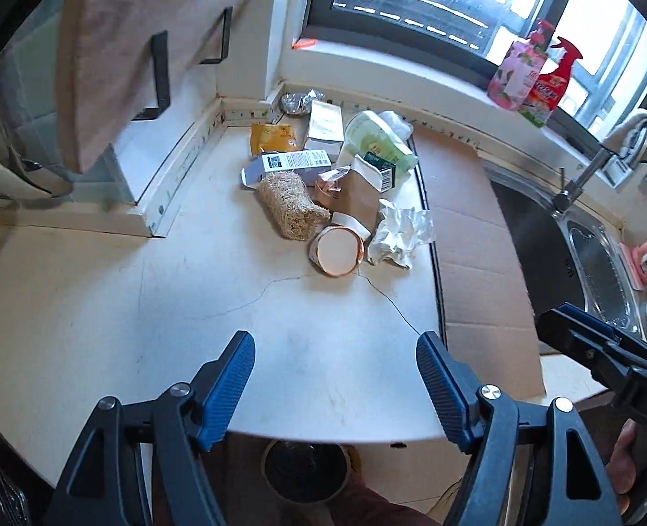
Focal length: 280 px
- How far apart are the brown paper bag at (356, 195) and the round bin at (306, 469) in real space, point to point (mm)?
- 886 mm
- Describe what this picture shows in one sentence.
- Two dark gripper jaws with blue pads face a pale kitchen counter with a pile of packaging in the corner, next to a sink by a window.
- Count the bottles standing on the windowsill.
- Two
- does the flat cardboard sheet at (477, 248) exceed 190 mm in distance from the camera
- yes
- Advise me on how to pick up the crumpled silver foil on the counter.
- Pinch it gently by a raised fold so it doesn't tear.
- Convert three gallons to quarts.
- 12 quarts
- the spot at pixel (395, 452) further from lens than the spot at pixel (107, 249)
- yes
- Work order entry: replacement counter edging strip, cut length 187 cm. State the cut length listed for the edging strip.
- 187 cm
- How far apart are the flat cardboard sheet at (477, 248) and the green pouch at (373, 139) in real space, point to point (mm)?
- 209 mm
